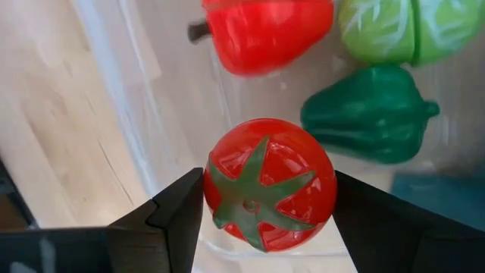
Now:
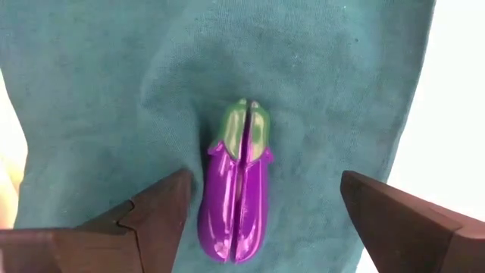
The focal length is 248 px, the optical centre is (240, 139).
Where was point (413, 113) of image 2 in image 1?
out of view
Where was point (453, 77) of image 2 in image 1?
out of view
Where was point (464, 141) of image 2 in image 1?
out of view
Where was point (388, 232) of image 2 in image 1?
on the gripper
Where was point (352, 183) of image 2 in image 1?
on the gripper
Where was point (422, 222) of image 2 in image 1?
on the gripper
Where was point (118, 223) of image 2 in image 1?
on the gripper
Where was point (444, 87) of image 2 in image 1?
out of view
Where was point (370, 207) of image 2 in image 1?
on the gripper
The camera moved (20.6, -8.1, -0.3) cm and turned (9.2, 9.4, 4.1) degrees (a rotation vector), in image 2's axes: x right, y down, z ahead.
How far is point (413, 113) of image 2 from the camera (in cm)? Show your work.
Same point in image 1: out of view, so can't triangulate
Depth by eye ≈ 12.8 cm
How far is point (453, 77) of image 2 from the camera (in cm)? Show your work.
Same point in image 1: out of view, so can't triangulate
Depth by eye ≈ 12.4 cm
